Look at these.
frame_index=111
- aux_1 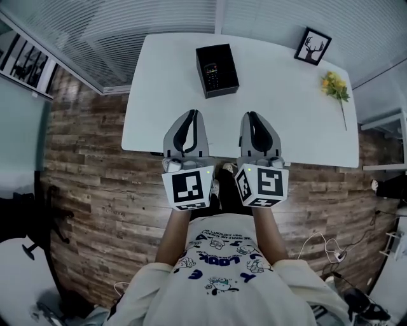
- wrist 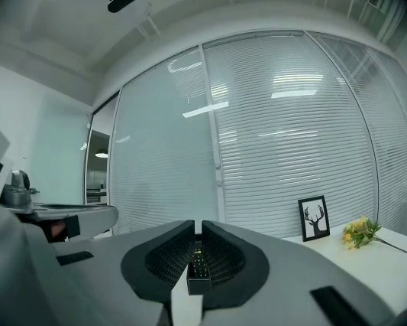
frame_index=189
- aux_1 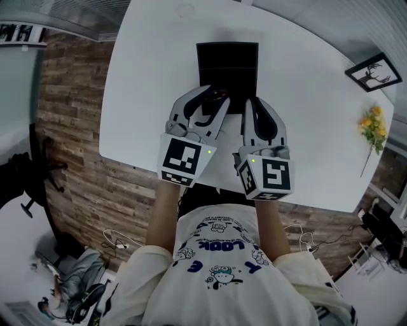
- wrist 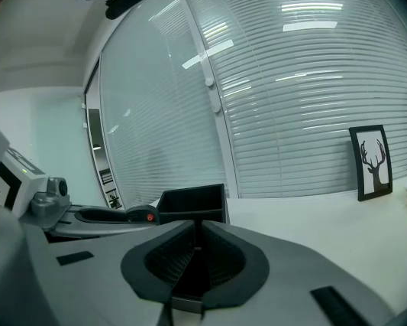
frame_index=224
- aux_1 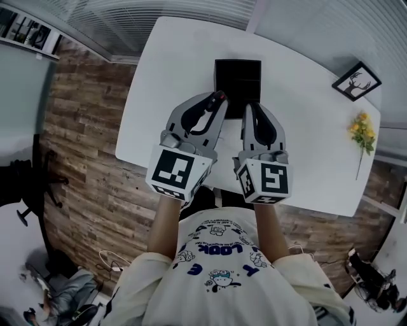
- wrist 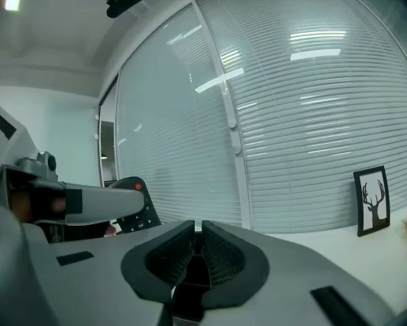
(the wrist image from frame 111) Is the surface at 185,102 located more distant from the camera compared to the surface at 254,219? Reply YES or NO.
YES
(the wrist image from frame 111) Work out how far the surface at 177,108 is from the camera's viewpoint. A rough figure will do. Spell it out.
eighty-four centimetres
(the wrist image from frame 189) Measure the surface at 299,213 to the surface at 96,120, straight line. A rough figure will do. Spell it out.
two hundred seventy-seven centimetres
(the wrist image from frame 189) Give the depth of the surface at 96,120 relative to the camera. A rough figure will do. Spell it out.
one hundred fifty-seven centimetres
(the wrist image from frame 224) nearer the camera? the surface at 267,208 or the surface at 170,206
the surface at 267,208
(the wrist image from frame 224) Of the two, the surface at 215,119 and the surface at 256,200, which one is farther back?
the surface at 215,119
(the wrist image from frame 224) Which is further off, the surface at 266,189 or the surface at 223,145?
the surface at 223,145
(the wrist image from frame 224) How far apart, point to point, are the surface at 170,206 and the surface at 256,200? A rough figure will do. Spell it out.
forty-eight centimetres
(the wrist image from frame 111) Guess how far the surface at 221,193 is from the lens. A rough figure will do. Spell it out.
sixty-two centimetres
